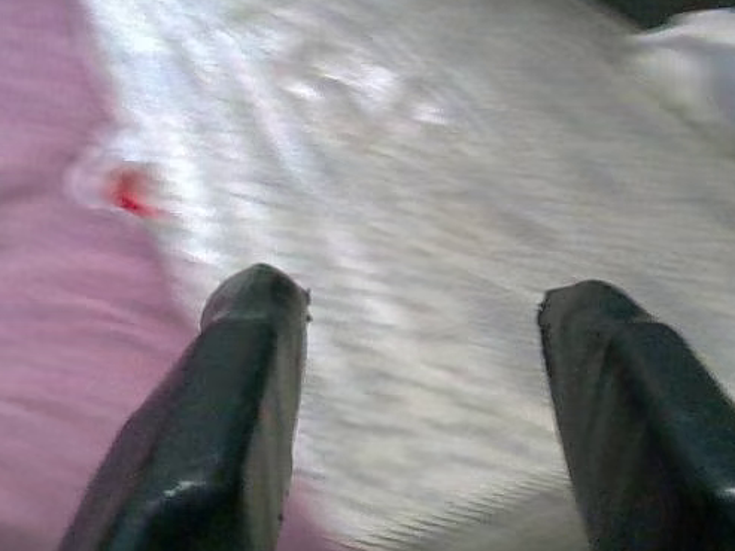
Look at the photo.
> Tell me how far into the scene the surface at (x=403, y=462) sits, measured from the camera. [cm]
26.0 cm
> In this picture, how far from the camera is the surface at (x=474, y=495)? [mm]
261 mm
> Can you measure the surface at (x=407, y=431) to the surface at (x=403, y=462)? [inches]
0.6 in
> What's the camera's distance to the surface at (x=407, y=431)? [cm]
27.3 cm
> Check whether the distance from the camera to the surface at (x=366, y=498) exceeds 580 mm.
no
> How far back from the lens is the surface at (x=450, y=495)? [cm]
25.7 cm
